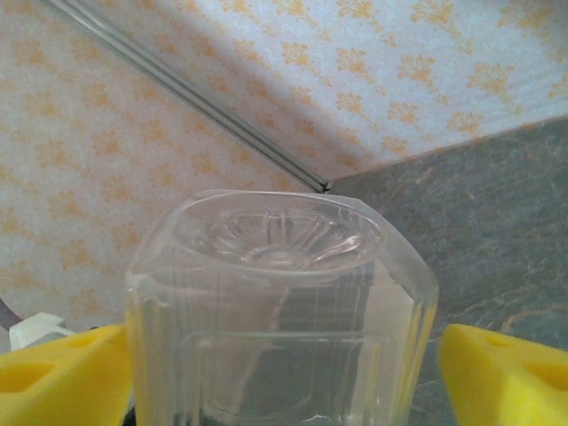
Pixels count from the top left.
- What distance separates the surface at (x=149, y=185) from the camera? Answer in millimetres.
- 719 millimetres.
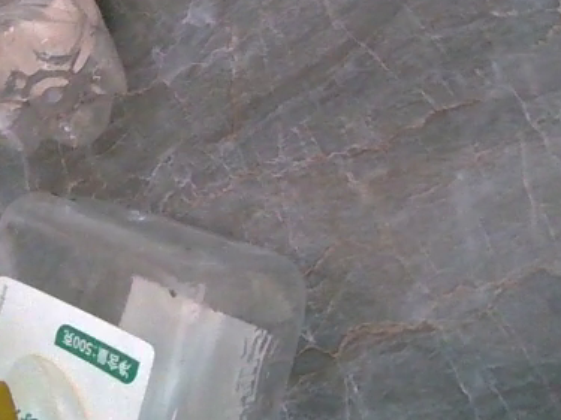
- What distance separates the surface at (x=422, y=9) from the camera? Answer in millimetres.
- 174 millimetres.
